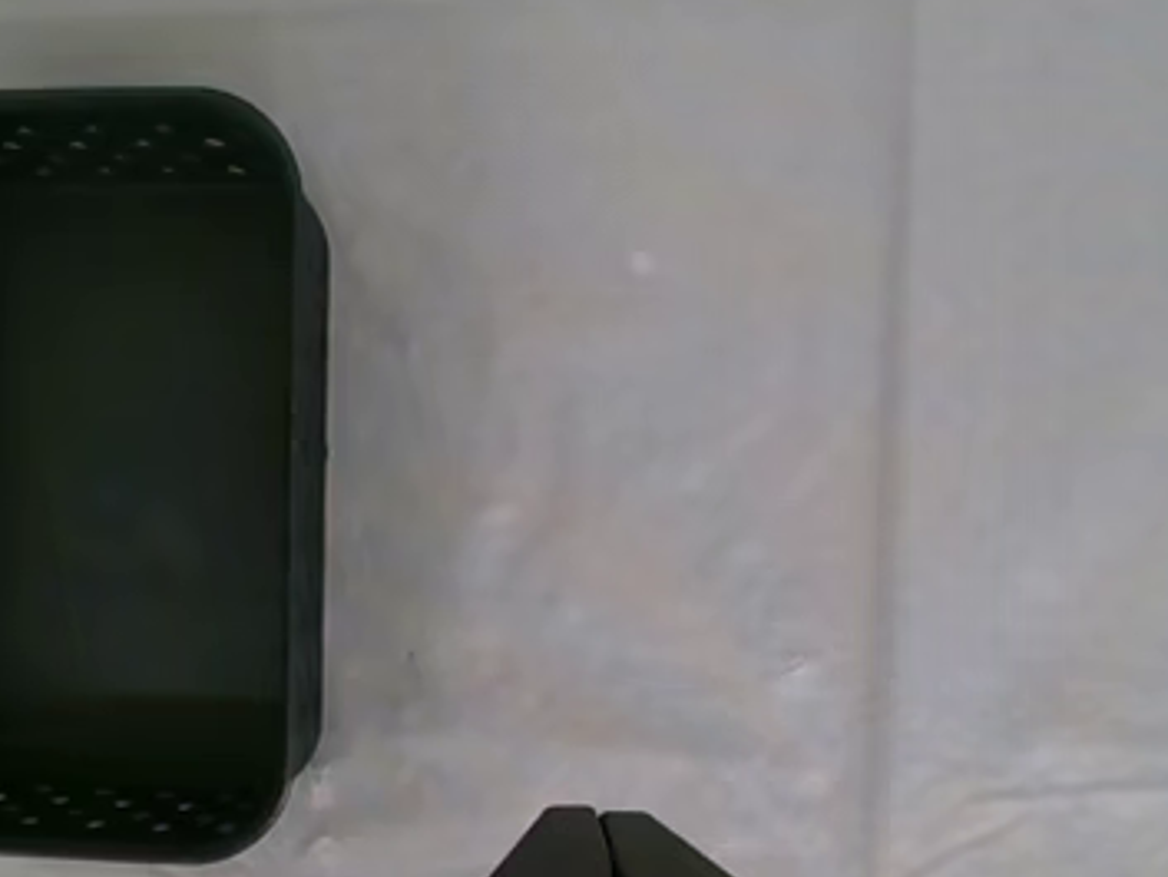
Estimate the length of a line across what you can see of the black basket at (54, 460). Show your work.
Physical size ~ 19.3 cm
Opposite edges: (54, 94), (54, 852)
Size in the image = 852 - 94 = 758 px
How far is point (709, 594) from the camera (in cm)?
36.5
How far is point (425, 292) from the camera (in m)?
0.366
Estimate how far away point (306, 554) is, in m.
0.347
